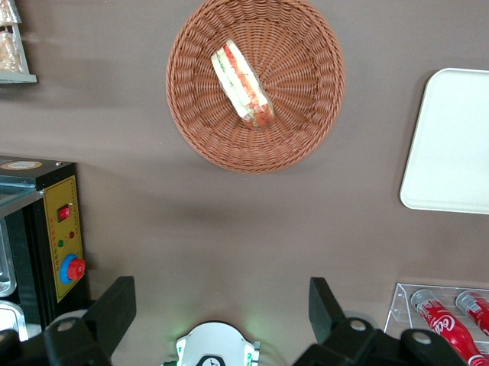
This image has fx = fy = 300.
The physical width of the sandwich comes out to 5.3 centimeters.
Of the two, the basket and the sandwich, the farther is the basket.
